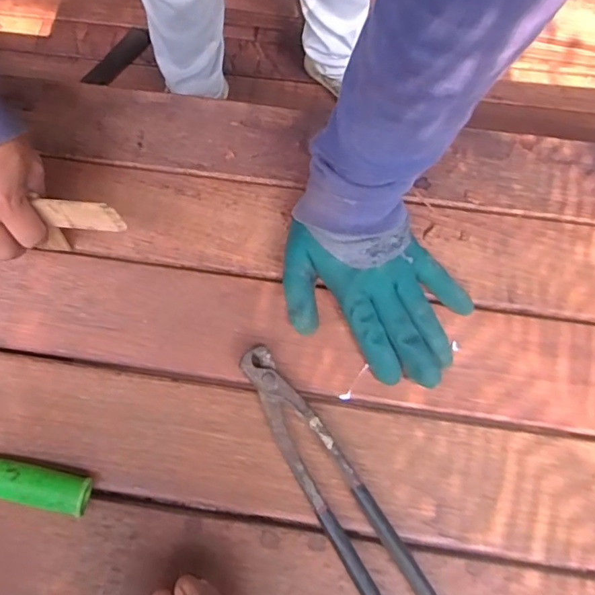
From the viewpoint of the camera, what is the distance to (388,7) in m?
0.296

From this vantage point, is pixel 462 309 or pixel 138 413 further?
pixel 462 309

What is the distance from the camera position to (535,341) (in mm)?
482

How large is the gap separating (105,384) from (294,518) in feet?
0.577

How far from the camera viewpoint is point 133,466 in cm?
40.9

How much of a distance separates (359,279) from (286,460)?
15.1cm

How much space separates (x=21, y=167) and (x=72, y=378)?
17.6cm

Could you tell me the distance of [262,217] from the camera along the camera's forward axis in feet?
1.553

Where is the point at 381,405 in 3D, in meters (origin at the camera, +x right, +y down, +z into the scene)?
(0.063, 0.083, 0.456)

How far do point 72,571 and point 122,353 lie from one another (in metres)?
0.155

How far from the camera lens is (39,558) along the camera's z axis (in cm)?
38.3

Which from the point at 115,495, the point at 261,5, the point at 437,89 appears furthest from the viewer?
the point at 261,5

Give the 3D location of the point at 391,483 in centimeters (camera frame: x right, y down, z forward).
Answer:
(6.6, 13.7, 44.1)

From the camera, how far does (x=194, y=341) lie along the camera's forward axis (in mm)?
440

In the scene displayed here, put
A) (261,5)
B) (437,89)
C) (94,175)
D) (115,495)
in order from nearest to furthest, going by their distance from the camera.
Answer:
(437,89)
(115,495)
(94,175)
(261,5)

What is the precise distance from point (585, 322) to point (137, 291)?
385 millimetres

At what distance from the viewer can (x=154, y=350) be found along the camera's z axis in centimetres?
43.4

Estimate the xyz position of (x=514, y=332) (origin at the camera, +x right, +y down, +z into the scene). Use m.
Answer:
(0.177, 0.024, 0.481)

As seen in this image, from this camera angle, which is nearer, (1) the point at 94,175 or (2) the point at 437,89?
(2) the point at 437,89

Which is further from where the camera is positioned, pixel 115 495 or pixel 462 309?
pixel 462 309

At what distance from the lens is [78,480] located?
38.0 centimetres

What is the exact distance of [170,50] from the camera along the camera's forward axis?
74.7 cm

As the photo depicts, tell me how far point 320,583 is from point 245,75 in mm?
836
